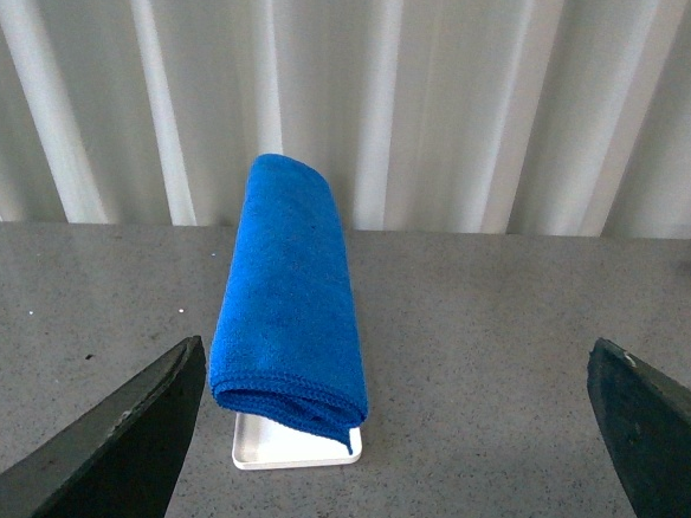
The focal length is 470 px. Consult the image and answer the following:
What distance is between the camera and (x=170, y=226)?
0.733m

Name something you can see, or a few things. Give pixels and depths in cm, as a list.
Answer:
- towel [288, 298]: 33.5 cm
- tray [277, 445]: 39.5 cm

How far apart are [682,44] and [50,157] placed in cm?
87.7

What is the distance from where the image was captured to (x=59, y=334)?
0.511m

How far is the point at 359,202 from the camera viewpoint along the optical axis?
2.389 feet

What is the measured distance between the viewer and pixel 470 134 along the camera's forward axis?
2.209 feet

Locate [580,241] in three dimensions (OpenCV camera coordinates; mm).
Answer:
(370, -27, 736)

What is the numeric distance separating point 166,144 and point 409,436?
502 mm

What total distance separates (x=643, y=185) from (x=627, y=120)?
0.479 feet

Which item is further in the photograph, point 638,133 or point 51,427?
point 638,133

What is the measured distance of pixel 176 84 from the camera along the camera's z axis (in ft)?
1.985

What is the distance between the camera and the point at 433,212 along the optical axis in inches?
29.79

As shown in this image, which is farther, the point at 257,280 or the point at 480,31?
the point at 480,31

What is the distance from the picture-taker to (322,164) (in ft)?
2.304

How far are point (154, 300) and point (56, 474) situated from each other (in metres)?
0.540

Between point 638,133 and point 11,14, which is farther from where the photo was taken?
point 638,133

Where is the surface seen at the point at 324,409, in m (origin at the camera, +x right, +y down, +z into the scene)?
(-0.013, 0.095, 0.297)

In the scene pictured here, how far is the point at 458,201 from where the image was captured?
0.738 meters
